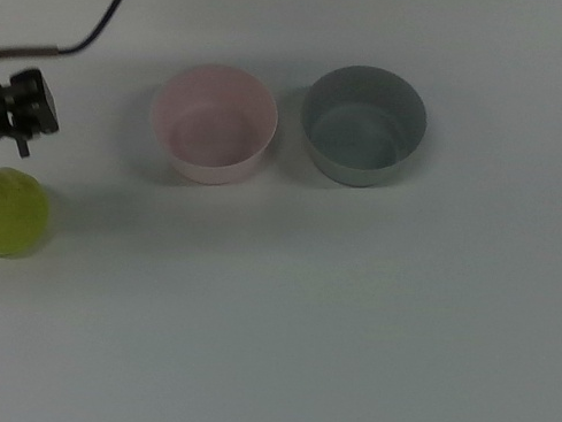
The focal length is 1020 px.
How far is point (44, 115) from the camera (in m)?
0.75
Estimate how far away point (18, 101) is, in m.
0.74
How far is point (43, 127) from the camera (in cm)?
77.1
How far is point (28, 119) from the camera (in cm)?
77.7
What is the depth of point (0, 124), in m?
0.76
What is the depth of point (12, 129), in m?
0.76
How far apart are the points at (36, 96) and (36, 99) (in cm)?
0.3
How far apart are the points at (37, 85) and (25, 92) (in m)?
0.01
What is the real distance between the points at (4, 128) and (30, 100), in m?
0.04
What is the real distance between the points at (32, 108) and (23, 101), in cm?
1.2
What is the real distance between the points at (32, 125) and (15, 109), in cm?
1.8
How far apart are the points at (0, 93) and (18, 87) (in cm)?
1.4
